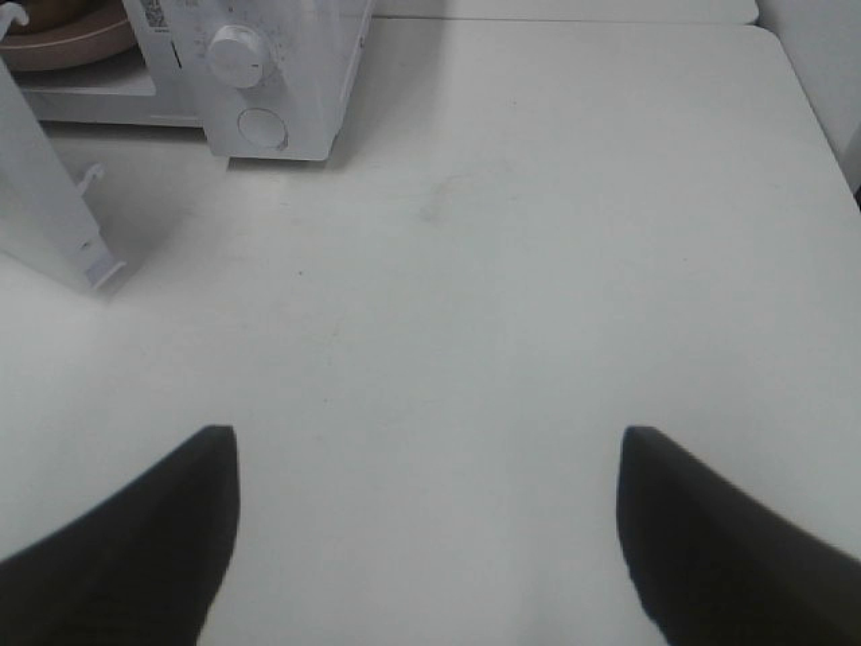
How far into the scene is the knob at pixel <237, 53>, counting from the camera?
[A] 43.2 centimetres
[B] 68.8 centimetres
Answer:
[A] 43.2 centimetres
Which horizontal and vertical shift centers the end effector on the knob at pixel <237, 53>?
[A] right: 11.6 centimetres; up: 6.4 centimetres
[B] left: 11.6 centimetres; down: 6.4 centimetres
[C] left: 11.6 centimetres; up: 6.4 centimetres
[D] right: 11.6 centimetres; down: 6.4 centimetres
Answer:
[C] left: 11.6 centimetres; up: 6.4 centimetres
